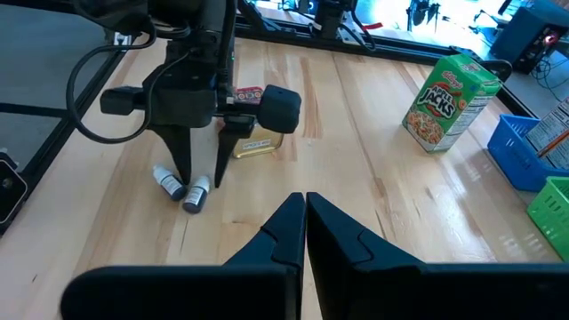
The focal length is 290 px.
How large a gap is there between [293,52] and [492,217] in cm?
43.3

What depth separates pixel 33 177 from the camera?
28.8 centimetres

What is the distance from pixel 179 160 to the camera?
299 mm

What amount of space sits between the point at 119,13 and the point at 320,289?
20.4cm

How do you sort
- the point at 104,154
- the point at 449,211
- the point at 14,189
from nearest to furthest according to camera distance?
the point at 14,189, the point at 104,154, the point at 449,211

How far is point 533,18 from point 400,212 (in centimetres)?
348.3

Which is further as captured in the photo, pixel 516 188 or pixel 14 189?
pixel 516 188

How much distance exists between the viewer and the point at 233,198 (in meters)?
0.32

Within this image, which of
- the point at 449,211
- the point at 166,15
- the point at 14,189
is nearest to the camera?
the point at 166,15

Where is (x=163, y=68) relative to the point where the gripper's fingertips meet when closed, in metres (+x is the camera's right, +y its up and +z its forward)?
(-0.105, 0.090, 0.118)

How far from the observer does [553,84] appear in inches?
105.53

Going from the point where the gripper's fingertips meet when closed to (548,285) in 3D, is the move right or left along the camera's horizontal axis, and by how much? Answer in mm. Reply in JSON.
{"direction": "right", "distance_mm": 23}

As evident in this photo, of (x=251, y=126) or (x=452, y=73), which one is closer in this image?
(x=251, y=126)

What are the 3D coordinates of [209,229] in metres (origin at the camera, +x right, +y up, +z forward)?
(-0.073, -0.071, 0.287)

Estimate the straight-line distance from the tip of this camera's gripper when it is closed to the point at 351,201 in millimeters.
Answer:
248

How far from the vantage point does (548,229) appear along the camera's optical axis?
0.35m

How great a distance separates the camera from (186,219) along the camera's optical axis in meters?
0.29

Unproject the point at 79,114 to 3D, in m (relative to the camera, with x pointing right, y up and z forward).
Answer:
(-0.257, 0.056, 0.362)

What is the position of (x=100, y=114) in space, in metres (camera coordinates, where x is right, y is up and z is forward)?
(-0.235, 0.057, 0.369)

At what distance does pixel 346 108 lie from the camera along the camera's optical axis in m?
0.47

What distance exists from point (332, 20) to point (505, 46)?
130.16 inches

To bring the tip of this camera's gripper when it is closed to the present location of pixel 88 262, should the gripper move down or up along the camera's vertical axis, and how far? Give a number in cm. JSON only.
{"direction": "down", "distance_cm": 7.1}

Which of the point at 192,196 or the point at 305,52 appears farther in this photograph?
the point at 305,52

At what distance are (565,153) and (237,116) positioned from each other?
439mm

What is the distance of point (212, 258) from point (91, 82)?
319 mm

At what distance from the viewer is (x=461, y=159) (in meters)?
0.44

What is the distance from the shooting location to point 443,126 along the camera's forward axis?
402 mm
